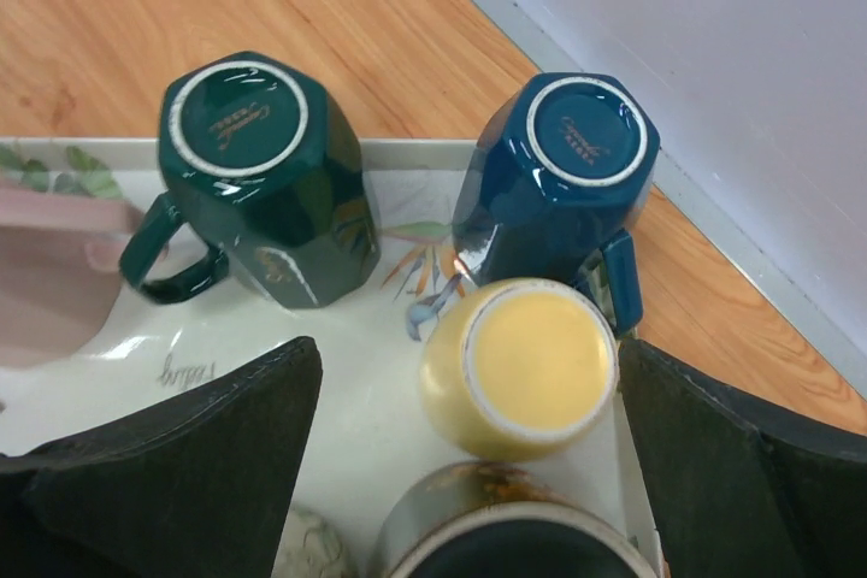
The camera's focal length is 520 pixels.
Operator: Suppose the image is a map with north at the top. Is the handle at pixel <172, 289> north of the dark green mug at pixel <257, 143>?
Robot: no
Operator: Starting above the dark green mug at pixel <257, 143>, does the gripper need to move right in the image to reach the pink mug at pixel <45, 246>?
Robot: no
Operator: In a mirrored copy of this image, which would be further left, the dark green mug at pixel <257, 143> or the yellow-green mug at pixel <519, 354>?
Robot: the yellow-green mug
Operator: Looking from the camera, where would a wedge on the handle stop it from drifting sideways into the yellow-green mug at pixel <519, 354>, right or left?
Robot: right
